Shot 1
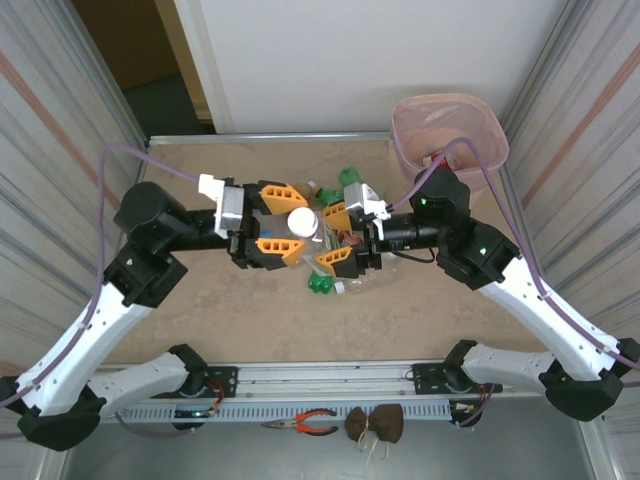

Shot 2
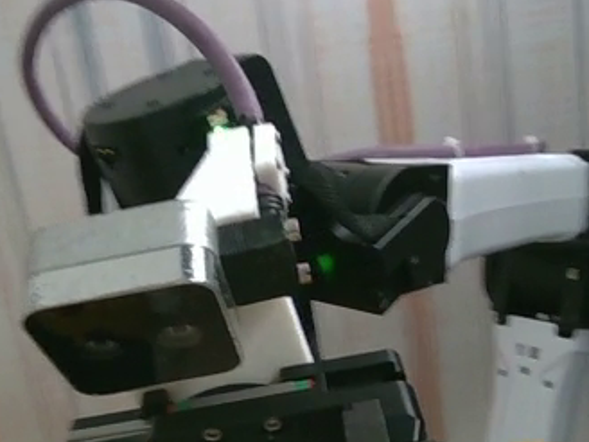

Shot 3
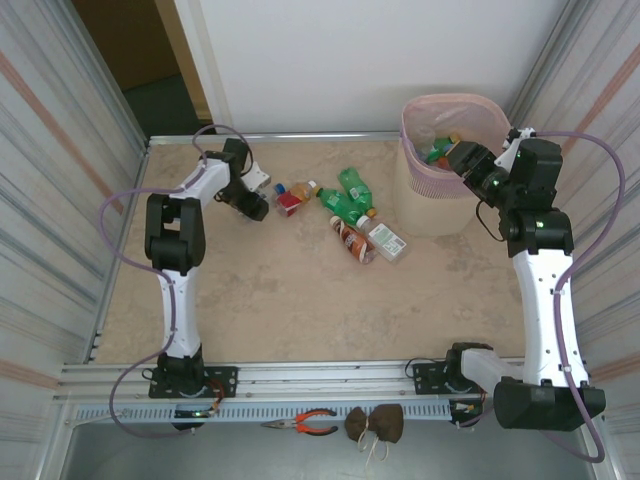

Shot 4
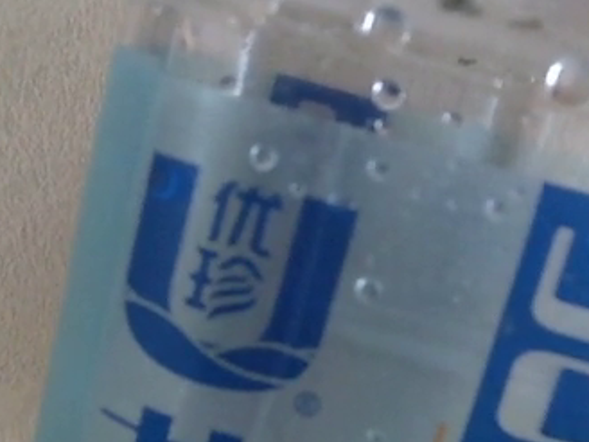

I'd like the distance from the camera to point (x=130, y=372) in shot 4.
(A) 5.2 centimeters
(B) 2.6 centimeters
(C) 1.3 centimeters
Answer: A
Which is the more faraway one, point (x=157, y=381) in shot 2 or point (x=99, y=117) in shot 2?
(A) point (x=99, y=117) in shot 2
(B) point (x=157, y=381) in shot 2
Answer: A
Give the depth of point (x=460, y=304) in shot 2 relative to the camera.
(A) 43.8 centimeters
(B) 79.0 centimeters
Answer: B
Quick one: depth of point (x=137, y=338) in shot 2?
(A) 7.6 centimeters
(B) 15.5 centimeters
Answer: B
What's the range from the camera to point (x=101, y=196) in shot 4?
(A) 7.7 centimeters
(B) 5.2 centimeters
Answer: B
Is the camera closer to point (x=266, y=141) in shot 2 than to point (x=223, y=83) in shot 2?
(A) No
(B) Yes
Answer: B
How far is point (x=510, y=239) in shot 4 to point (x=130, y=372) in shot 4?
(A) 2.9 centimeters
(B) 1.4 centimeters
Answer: A
